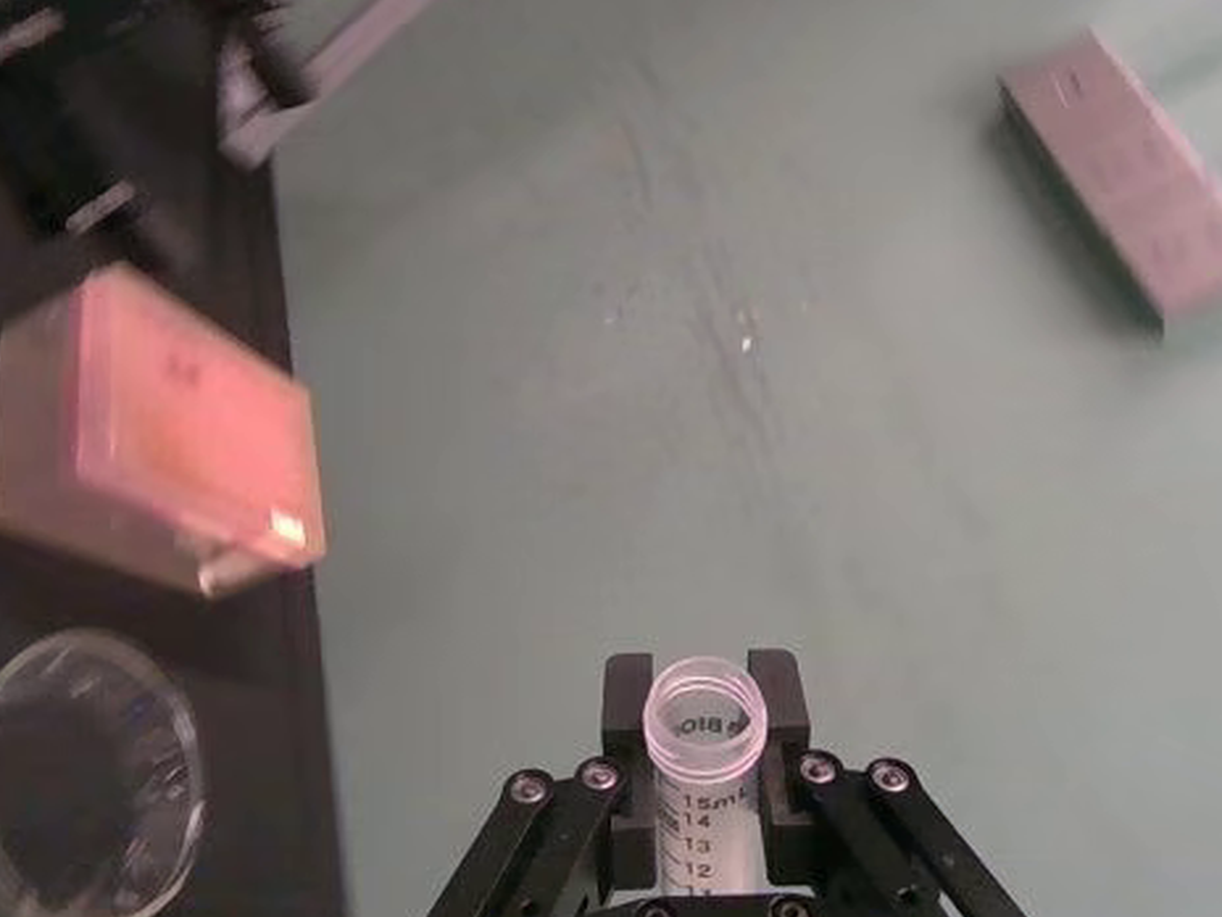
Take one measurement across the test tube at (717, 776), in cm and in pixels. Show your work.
Actual size ≈ 1.4 cm
Opposite edges: (657, 776), (757, 776)
Size in the image = 757 - 657 = 100 px
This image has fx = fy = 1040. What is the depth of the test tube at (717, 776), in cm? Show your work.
Depth = focal length * actual size / size in the image = 1040 * 1.4 / 100 = 14.6 cm
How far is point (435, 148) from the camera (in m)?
1.115
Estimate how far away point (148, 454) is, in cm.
35.8
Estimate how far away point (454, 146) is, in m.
1.107
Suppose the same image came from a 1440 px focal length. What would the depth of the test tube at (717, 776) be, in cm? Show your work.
Depth = focal length * actual size / size in the image = 1440 * 1.4 / 100 = 20.2 cm
